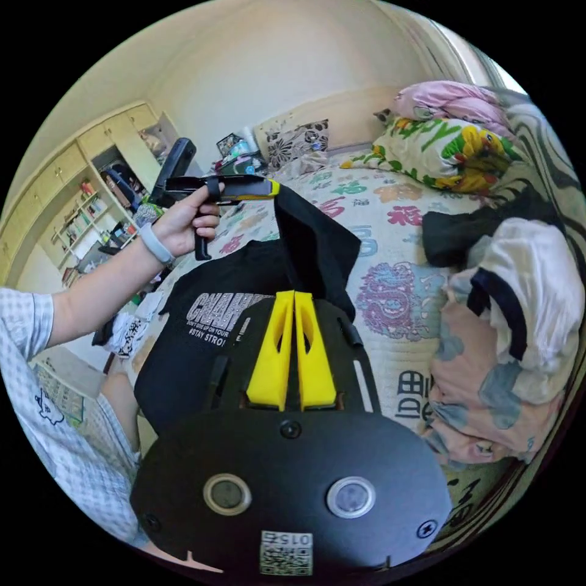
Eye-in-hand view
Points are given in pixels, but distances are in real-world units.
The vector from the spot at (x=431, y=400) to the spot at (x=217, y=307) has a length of 49.2 centimeters.
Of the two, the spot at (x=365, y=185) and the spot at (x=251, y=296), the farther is the spot at (x=365, y=185).
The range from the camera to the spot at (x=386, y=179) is 58.6 centimeters.
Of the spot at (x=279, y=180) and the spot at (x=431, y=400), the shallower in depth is the spot at (x=431, y=400).
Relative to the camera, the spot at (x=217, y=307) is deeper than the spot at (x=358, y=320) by 16.9 centimeters.
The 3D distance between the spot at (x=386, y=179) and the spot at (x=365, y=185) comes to 11.0 centimeters.
